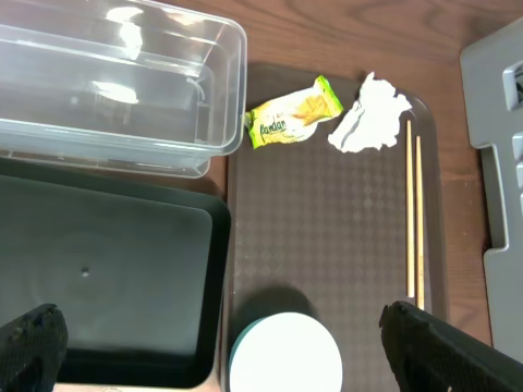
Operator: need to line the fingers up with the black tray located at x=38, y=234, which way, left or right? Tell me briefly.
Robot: The answer is left.
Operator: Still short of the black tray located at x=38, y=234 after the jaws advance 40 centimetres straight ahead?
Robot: nope
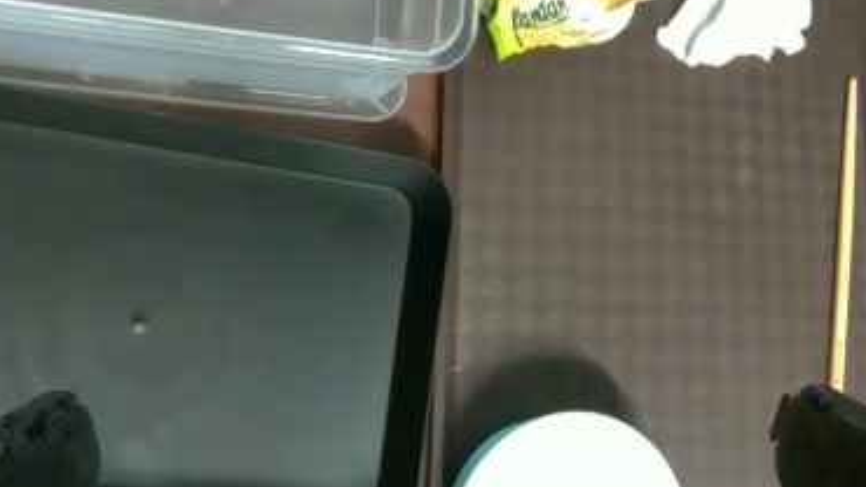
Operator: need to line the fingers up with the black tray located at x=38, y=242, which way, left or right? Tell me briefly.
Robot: The answer is left.
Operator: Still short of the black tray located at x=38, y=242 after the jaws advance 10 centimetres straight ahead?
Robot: yep
